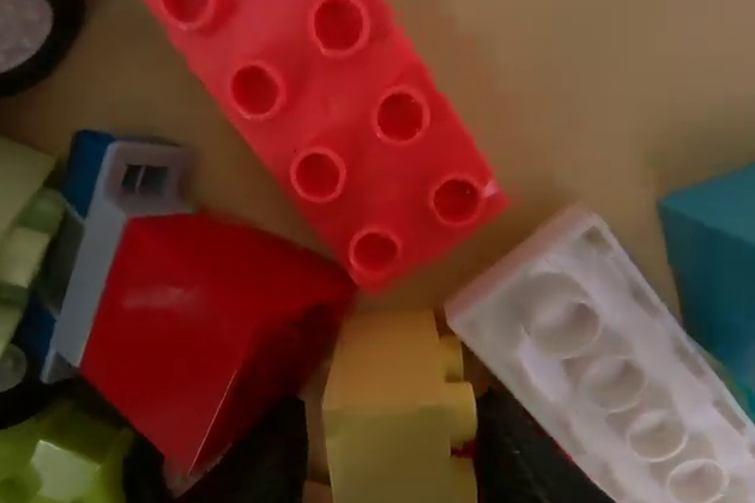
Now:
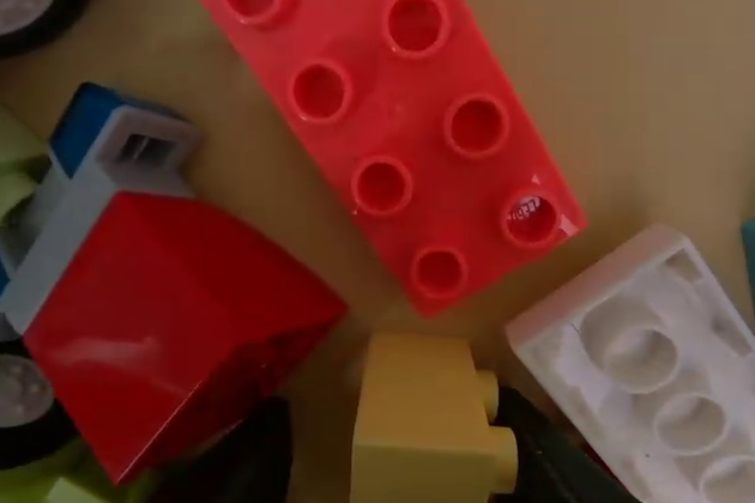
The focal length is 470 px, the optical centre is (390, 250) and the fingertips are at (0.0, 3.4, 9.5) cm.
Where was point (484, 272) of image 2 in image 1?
[417, 251]
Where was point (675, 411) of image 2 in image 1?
[602, 373]
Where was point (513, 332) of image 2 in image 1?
[450, 307]
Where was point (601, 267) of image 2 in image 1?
[524, 245]
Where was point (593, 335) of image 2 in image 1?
[524, 308]
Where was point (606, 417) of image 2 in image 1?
[541, 382]
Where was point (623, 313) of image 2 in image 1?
[547, 285]
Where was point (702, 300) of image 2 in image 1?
[618, 271]
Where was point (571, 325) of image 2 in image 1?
[502, 299]
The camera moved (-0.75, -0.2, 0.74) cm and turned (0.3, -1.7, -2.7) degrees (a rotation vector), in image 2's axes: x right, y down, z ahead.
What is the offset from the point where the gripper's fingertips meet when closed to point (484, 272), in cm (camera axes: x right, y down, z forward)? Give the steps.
Match in image 1: (417, 251)
Lens distortion: small
With the camera's turn undone = (417, 251) rotated by (-0.3, 1.7, 2.7) degrees = (431, 255)
Disparity in x = 431 - 484 = -53 px
Pixels from centre = 431 - 390 = 41 px
Depth = (focal length · move right - pixels from centre · move ahead) / disparity = (470 · (-0.75) - 41 · 0.74) / (-53) = (-352.5 - 30.34) / (-53) = -382.84 / (-53) = 7.2 cm
Right of the camera = (x - centre x) · depth / focal length = (484 - 390) · 7.2 / 470 = 1.4 cm
Down from the camera = (y - centre y) · depth / focal length = (272 - 250) · 7.2 / 470 = 0.3 cm
From the fingertips = (right, down, depth) - fingertips = (1.4, 0.3, 7.2) - (0.0, 3.4, 9.5) = (1.4, -3.1, -2.3) cm
Between the fingers? no
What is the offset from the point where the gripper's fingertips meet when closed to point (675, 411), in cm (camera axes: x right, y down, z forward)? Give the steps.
Match in image 1: (602, 373)
Lens distortion: small
With the camera's turn undone = (602, 373) rotated by (-0.3, 1.7, 2.7) degrees = (613, 388)
Disparity in x = 613 - 675 = -62 px
Pixels from centre = 613 - 390 = 223 px
Depth = (focal length · move right - pixels from centre · move ahead) / disparity = (470 · (-0.75) - 223 · 0.74) / (-62) = (-352.5 - 165.02) / (-62) = -517.52 / (-62) = 8.3 cm
Right of the camera = (x - centre x) · depth / focal length = (675 - 390) · 8.3 / 470 = 5.0 cm
Down from the camera = (y - centre y) · depth / focal length = (411 - 250) · 8.3 / 470 = 2.8 cm
From the fingertips = (right, down, depth) - fingertips = (5.0, 2.8, 8.3) - (0.0, 3.4, 9.5) = (5.0, -0.6, -1.2) cm
Between the fingers? no
